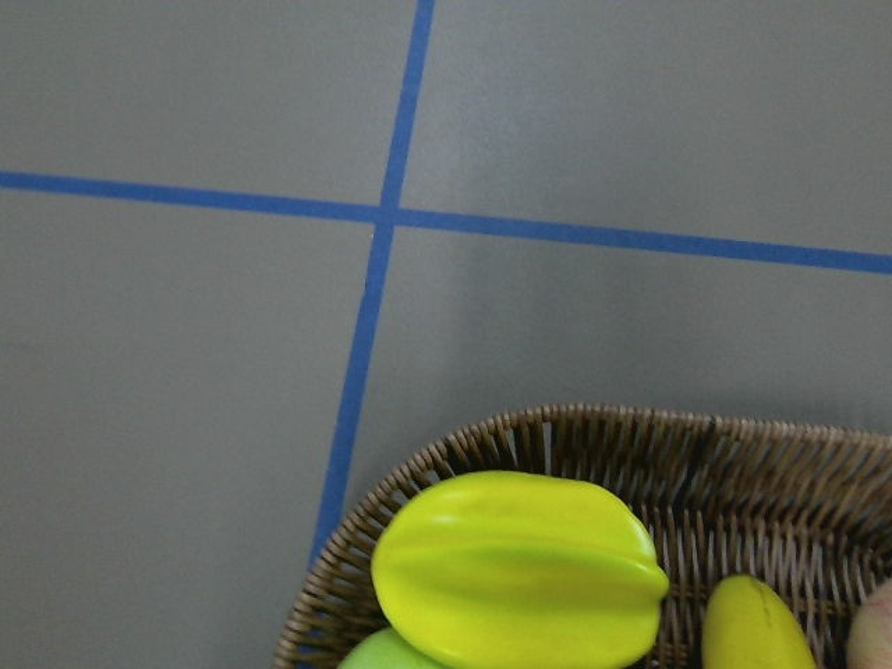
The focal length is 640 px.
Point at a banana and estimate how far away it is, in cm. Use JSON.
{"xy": [750, 630], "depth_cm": 22.1}
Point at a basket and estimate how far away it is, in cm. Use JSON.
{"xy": [782, 502], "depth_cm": 26.0}
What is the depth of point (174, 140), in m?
0.34
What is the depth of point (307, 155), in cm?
33.8
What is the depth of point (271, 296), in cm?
31.6
